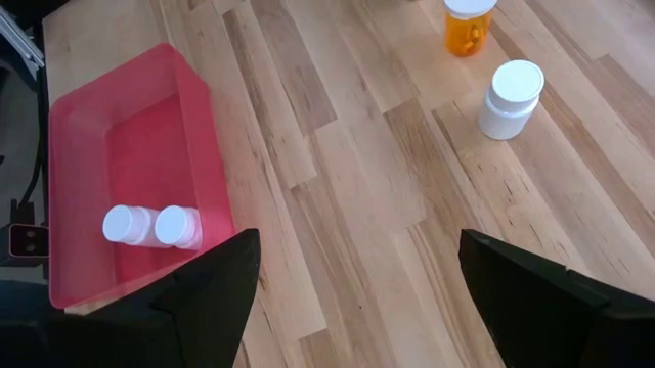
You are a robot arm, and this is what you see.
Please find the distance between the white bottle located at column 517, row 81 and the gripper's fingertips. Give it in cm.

The fingertips are 20.9 centimetres from the white bottle located at column 517, row 81.

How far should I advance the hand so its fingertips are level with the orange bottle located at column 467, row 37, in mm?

Approx. 243 millimetres.

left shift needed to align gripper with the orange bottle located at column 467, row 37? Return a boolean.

false

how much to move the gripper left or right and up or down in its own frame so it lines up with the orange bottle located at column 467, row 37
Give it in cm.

The alignment correction needed for the orange bottle located at column 467, row 37 in the tool frame is 11.5 centimetres right and 7.6 centimetres up.

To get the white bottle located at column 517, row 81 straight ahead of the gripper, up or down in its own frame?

For pointing at the white bottle located at column 517, row 81, the required vertical shift in the gripper's frame is up.

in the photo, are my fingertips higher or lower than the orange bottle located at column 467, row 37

The fingertips are lower in the photo.

